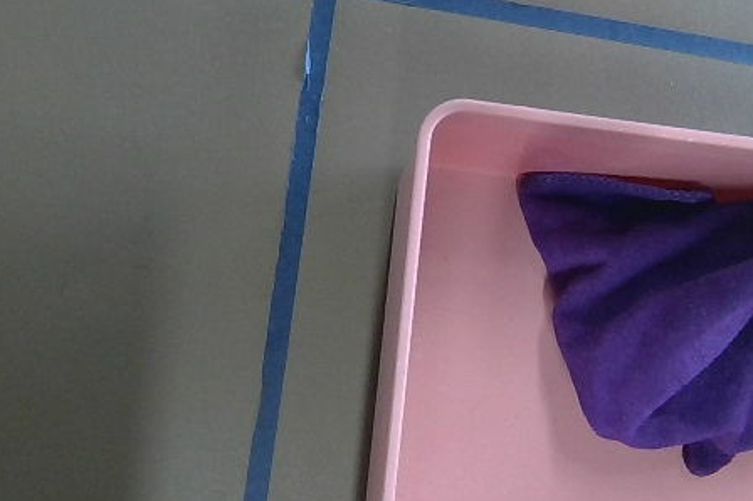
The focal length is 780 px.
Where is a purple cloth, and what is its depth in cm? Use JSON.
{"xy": [700, 326], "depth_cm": 32.0}
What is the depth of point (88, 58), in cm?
33.3
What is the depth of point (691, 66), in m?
0.371
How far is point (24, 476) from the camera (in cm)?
32.4
